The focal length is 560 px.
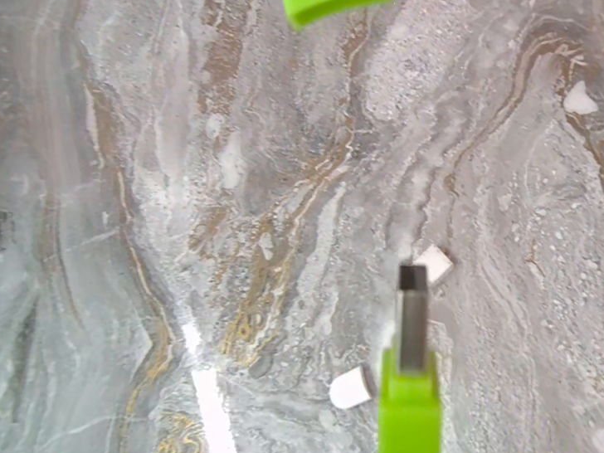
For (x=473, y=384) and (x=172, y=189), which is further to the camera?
(x=172, y=189)

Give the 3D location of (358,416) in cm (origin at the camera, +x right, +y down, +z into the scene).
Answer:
(3.2, 9.3, 29.7)

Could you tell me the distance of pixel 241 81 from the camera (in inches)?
15.38

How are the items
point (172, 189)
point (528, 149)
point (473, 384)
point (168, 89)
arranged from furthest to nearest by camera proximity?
point (168, 89), point (172, 189), point (528, 149), point (473, 384)

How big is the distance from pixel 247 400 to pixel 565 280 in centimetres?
18.3

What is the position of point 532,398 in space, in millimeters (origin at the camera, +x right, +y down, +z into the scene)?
(117, 81, 270)

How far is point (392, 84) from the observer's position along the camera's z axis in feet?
1.156

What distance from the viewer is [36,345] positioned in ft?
1.229

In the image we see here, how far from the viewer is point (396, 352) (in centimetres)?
8.0

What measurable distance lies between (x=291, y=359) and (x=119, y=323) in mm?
111

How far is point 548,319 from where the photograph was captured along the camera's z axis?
278mm

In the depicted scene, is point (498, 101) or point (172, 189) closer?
point (498, 101)

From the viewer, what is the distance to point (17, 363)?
0.375 meters

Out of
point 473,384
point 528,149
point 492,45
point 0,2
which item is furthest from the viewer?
point 0,2

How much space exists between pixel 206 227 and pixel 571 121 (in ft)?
0.756

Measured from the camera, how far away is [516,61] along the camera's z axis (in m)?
0.329

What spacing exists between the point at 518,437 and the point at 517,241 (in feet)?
0.311

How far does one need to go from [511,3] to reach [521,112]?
0.077 metres

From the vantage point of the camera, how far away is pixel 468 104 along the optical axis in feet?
1.085

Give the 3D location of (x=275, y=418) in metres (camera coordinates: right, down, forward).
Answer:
(-0.011, 0.095, 0.311)

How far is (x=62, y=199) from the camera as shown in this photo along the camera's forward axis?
0.405 metres

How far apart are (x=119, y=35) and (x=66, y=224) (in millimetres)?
139

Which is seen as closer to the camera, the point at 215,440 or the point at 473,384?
the point at 473,384
